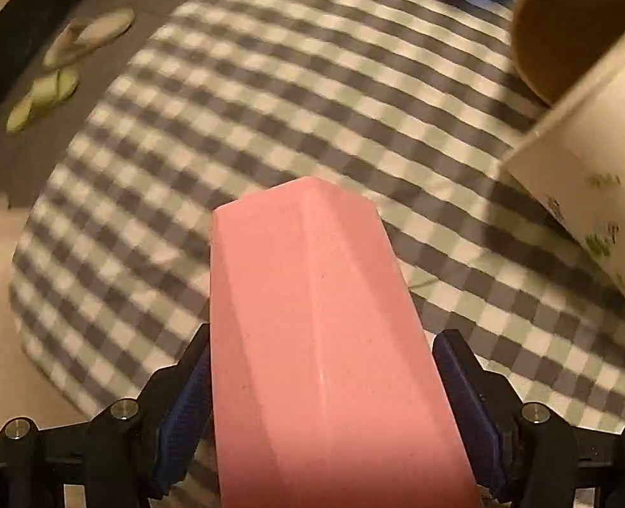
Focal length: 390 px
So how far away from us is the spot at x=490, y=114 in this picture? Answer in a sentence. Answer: The camera is separated from the spot at x=490, y=114 by 14.6 centimetres.
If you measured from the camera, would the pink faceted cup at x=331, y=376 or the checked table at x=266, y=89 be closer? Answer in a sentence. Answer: In this photo, of the pink faceted cup at x=331, y=376 and the checked table at x=266, y=89, the one closer to the camera is the pink faceted cup.
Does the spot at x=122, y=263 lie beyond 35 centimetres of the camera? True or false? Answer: false
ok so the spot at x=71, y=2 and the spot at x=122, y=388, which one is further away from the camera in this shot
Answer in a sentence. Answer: Between the spot at x=71, y=2 and the spot at x=122, y=388, the greater distance from the camera belongs to the spot at x=71, y=2.
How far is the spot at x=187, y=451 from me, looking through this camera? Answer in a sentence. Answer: The photo places the spot at x=187, y=451 at a depth of 7.8 centimetres.
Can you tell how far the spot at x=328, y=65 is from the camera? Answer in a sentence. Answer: From the lens, the spot at x=328, y=65 is about 15.8 centimetres away.
